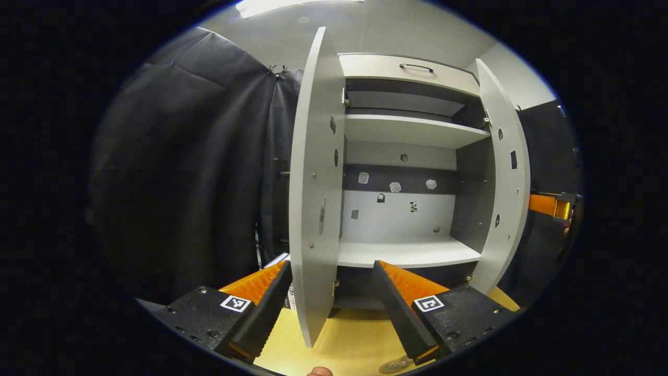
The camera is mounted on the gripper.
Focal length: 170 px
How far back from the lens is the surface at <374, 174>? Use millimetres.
658
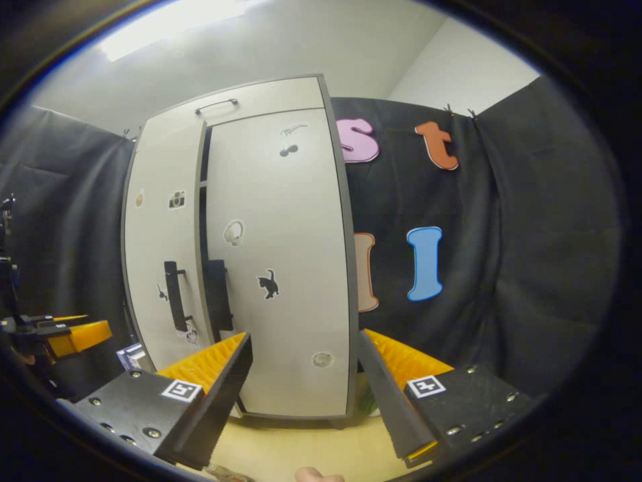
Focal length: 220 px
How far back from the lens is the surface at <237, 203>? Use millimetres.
377
